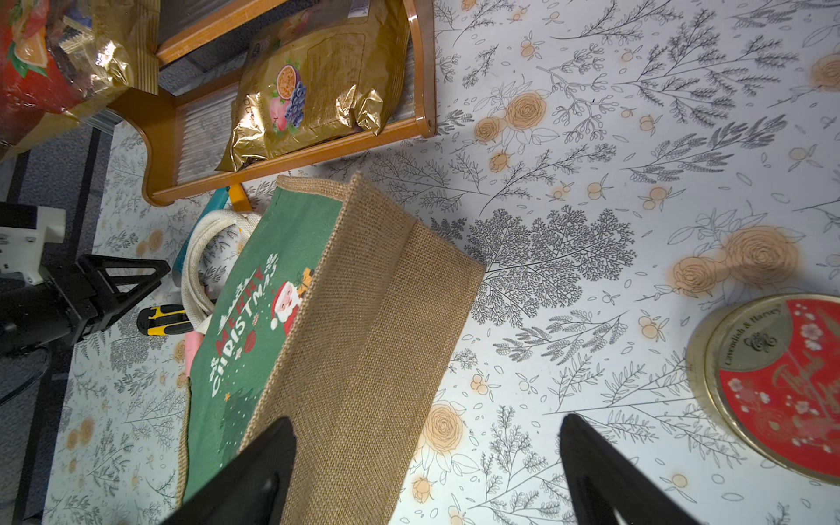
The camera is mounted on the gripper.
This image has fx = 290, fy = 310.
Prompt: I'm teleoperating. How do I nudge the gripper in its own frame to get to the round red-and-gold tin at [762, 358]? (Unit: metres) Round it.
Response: 0.21 right, 0.04 down, 0.08 forward

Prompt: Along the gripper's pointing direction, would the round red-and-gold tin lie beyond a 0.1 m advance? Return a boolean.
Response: False

